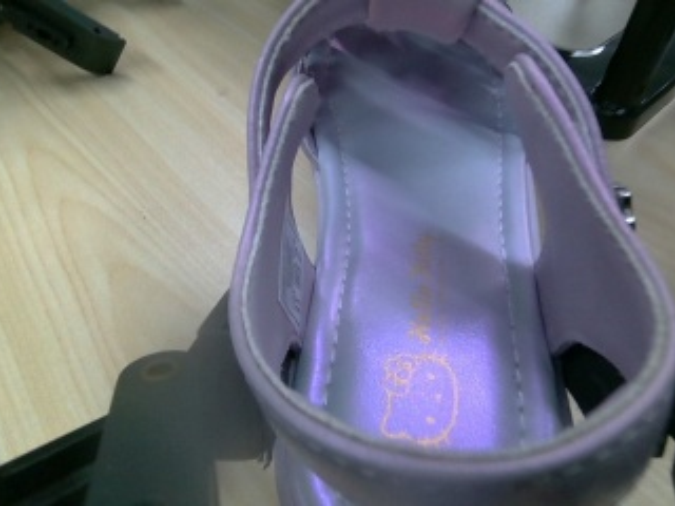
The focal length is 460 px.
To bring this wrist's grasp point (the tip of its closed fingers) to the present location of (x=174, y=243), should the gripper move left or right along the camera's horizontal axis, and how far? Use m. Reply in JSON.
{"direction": "left", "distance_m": 0.076}

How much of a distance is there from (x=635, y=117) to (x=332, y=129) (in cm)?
12.8

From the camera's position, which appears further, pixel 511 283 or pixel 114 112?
pixel 114 112

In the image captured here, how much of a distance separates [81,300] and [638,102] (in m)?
0.215

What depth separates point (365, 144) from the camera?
12.9 cm

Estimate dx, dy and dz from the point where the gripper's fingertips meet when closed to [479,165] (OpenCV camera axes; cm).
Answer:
(1.9, -3.0, 0.8)

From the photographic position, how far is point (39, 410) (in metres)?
0.134

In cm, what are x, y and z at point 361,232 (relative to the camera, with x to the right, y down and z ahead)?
(0.6, -0.5, 11.1)

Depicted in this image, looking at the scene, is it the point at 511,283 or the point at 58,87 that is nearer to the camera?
the point at 511,283

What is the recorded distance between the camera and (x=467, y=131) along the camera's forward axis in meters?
0.126

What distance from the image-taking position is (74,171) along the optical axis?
0.630ft

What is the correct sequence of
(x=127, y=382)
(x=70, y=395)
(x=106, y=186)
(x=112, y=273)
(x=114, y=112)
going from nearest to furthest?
(x=127, y=382), (x=70, y=395), (x=112, y=273), (x=106, y=186), (x=114, y=112)

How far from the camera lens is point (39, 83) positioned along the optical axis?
0.232 meters

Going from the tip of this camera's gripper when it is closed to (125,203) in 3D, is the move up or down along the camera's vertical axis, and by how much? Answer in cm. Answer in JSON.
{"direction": "up", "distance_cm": 2.5}

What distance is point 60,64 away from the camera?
9.48 inches

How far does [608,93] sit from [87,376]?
20.7 centimetres

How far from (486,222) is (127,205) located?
13.5 cm

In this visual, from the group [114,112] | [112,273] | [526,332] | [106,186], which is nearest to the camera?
[526,332]

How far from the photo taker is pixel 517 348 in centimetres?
8.6

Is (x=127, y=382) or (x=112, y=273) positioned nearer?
(x=127, y=382)

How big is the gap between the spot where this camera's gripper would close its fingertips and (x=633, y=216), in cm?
9.8

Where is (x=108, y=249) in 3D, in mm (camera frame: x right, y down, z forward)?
(-79, -1, 167)

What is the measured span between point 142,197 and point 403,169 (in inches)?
4.26

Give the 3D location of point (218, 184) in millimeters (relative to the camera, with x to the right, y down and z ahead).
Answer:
(-45, -26, 181)

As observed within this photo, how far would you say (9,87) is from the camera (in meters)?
0.231

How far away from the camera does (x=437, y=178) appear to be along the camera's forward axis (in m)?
0.119

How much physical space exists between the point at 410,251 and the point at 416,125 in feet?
0.145
